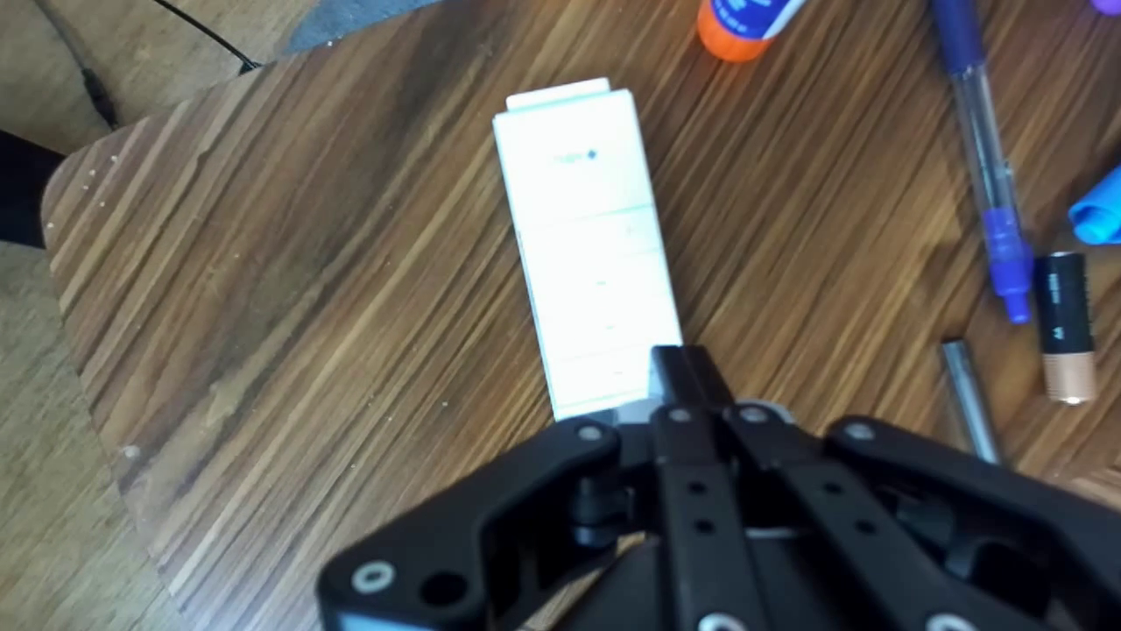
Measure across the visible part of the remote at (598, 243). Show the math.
Real size ≈ 4.4 cm
Edges: (521, 260), (660, 231)
Size in pixels = √((660 − 521)² + (260 − 231)²) = 142 px
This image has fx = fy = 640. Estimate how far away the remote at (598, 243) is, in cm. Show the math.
Depth = focal length × real size ÷ size in pixels = 640 × 4.4 ÷ 142 = 19.8 cm
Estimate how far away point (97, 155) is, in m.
0.208
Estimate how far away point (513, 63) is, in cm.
21.4
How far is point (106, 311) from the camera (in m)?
0.208
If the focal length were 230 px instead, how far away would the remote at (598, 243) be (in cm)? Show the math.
Depth = focal length × real size ÷ size in pixels = 230 × 4.4 ÷ 142 = 7.1 cm
